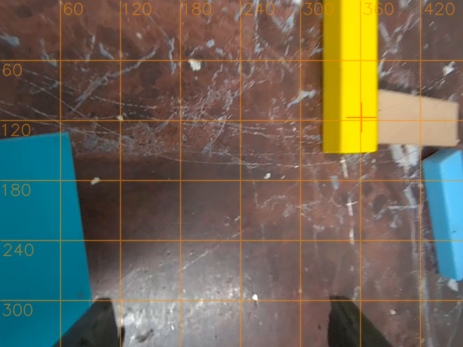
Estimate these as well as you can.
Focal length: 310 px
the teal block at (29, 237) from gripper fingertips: 2.6 inches
